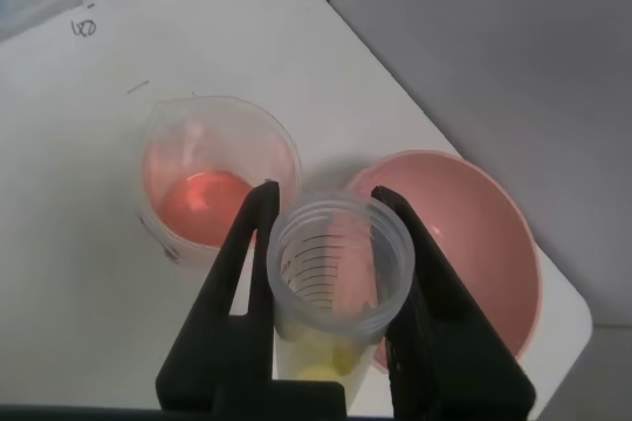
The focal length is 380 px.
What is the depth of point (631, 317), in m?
0.326
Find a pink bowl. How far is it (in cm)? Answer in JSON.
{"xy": [471, 215], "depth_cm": 27.9}
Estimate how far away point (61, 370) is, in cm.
23.7
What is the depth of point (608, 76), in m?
0.226
